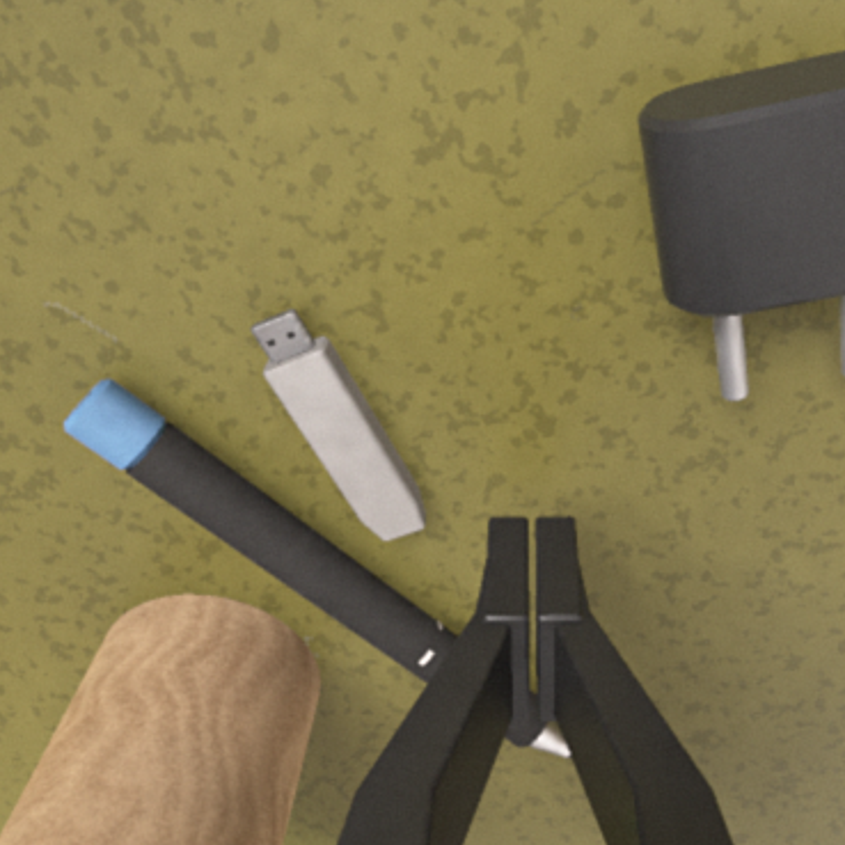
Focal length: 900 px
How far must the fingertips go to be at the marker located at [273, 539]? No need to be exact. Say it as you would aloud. forty-seven millimetres
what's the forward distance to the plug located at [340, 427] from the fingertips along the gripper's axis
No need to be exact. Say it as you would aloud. eleven millimetres
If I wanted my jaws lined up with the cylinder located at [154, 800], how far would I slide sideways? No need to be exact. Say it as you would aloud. left: sixty millimetres
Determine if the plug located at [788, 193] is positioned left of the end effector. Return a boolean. false
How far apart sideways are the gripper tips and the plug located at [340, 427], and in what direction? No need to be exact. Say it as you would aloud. left: thirty-three millimetres
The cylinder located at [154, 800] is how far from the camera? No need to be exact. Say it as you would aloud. one hundred forty-two millimetres
